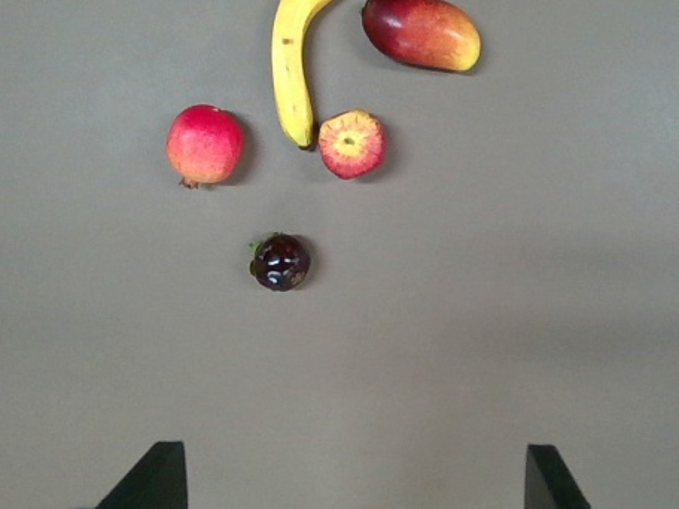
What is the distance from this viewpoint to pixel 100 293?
0.689 metres

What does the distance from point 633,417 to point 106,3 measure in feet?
2.427

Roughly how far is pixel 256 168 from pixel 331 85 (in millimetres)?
121

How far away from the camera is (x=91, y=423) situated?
716mm

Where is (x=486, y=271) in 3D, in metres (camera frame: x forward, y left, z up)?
(0.627, -0.163, -0.019)

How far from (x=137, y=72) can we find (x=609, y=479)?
27.73 inches

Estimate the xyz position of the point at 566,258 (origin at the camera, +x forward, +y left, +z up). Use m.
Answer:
(0.613, -0.249, -0.004)

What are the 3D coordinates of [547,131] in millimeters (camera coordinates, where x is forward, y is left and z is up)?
(596, -221, 131)

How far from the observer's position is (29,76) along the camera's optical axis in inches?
25.96

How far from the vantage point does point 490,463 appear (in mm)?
660

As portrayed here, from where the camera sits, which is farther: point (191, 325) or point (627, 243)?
point (191, 325)

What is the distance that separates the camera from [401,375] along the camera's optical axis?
65.8cm

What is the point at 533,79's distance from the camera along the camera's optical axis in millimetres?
590

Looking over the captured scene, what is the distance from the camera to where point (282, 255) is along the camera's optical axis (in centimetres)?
60.9

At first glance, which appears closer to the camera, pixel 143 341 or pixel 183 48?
pixel 183 48

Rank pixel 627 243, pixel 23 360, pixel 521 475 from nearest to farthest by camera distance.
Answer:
pixel 627 243 → pixel 521 475 → pixel 23 360

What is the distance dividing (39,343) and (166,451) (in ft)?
2.107

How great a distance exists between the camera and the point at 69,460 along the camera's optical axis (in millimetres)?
728

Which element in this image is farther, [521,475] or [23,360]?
[23,360]

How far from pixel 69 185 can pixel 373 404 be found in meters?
0.423

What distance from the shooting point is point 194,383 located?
692 millimetres

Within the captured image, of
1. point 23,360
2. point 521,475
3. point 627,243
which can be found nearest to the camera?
point 627,243

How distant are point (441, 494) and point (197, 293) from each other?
0.371 metres
